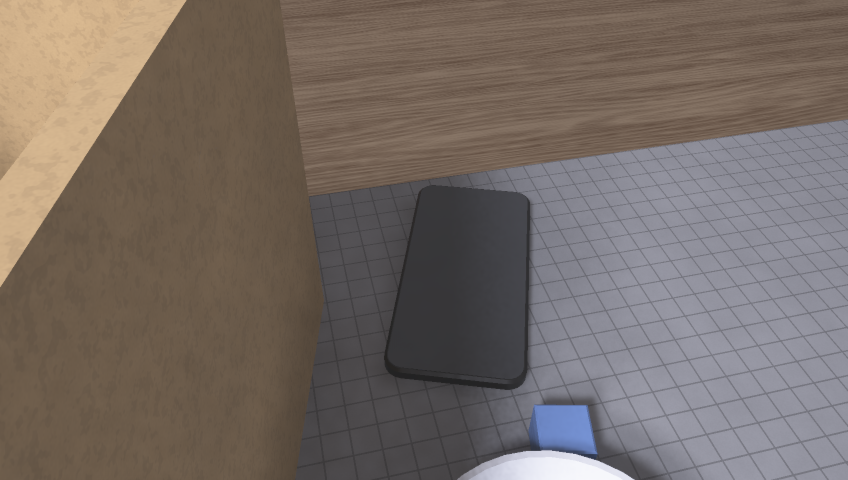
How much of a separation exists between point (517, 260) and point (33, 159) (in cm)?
30.9

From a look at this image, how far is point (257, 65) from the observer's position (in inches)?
8.99

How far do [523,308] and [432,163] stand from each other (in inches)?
48.41

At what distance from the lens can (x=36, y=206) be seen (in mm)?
105

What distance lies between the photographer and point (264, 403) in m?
0.24

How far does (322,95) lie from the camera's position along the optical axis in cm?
179.9

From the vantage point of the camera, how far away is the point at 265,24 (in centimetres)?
23.9

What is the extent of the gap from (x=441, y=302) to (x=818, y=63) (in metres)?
2.02

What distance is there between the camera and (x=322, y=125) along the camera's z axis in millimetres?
1693

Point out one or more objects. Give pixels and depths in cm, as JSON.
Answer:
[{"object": "cube", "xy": [562, 430], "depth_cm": 29.5}]

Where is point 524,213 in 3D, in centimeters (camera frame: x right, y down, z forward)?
(6.5, -1.7, 42.7)

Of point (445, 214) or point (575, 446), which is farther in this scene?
point (445, 214)

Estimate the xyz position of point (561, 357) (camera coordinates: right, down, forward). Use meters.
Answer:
(0.074, 0.063, 0.354)

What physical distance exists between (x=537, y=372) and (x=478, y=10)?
6.657 feet

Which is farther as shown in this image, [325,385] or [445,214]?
[445,214]

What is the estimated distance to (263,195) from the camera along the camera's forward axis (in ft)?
0.78

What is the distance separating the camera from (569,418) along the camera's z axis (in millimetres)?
299

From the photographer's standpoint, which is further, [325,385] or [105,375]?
[325,385]
